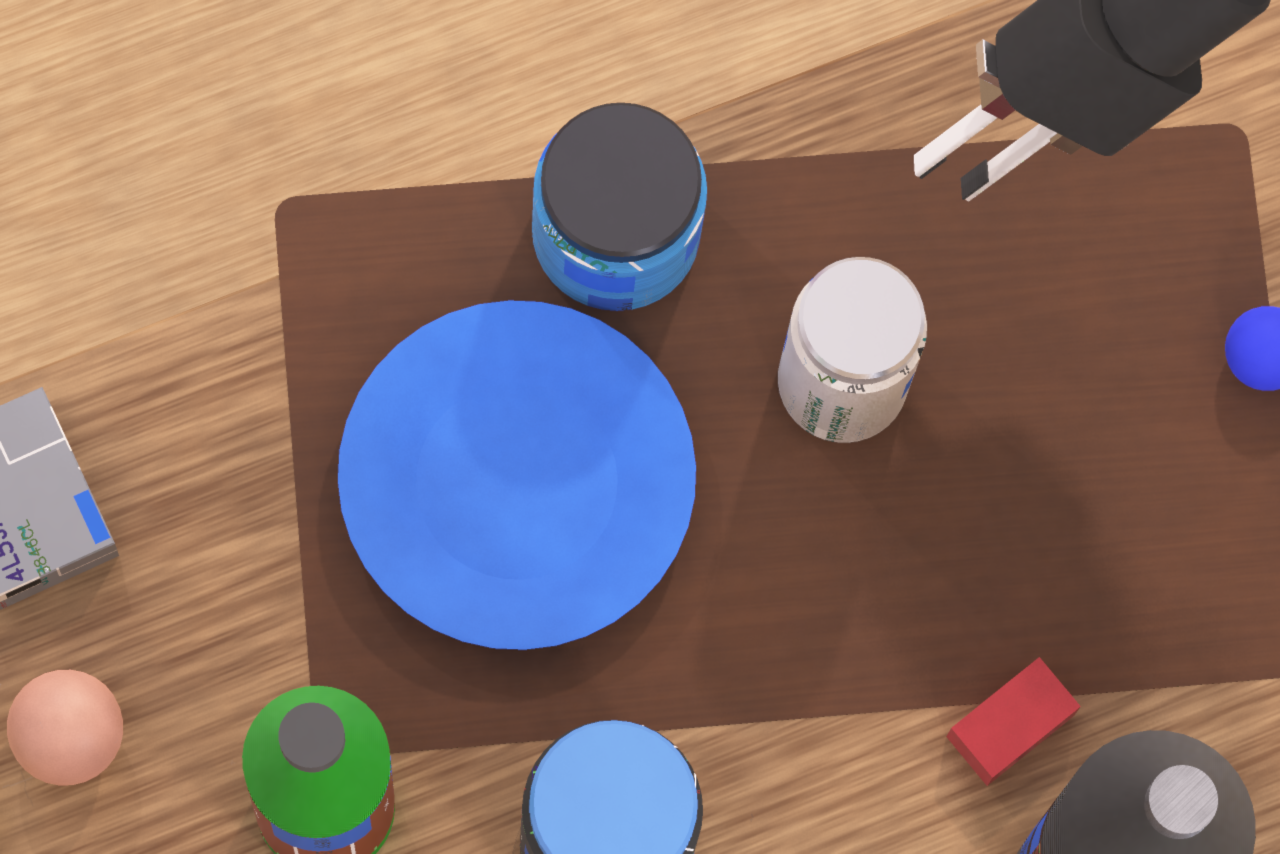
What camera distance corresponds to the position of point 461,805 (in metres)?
2.376

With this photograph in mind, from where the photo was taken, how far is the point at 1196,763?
6.969 feet

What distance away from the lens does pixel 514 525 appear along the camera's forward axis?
7.891 ft

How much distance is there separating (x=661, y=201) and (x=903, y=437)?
0.610 feet

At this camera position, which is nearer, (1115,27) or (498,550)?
(1115,27)

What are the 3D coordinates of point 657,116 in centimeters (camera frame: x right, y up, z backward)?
(0.9, 15.3, -236.0)

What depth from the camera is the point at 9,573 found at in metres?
2.365

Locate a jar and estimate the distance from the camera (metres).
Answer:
(618, 206), 2.348 metres

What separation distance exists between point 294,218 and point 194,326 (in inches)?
2.98

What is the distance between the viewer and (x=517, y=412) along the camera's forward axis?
2419 millimetres

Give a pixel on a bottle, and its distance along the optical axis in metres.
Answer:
(1149,802), 2.072 metres

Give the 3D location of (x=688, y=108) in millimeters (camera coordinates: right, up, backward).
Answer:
(34, 222, -3334)

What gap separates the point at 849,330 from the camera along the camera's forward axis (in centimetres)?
230.5

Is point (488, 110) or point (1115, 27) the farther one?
point (488, 110)

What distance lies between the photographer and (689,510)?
2.393m

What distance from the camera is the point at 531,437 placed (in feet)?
7.927

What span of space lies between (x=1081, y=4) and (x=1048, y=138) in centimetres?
9.8

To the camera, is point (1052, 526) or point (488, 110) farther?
point (488, 110)

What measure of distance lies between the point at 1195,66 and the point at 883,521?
0.295 meters
